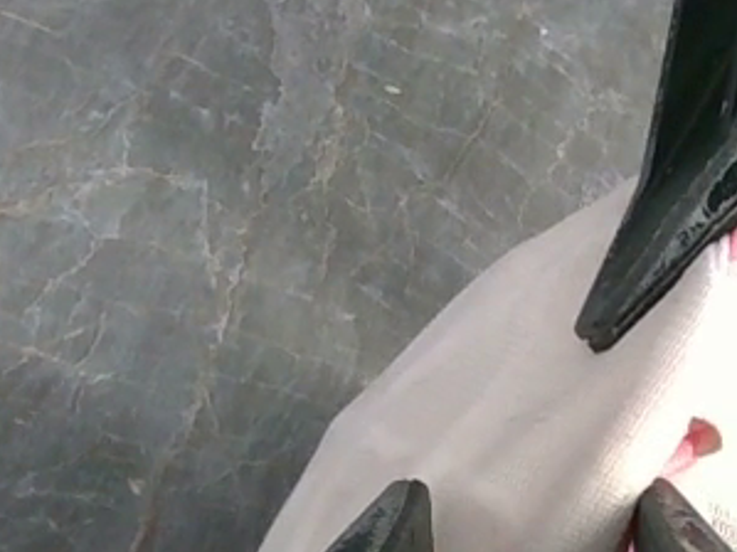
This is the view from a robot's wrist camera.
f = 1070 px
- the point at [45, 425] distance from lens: 30 centimetres
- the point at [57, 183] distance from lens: 33 centimetres
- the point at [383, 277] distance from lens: 36 centimetres
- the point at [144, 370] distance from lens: 32 centimetres
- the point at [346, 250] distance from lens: 36 centimetres
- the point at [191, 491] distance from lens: 31 centimetres
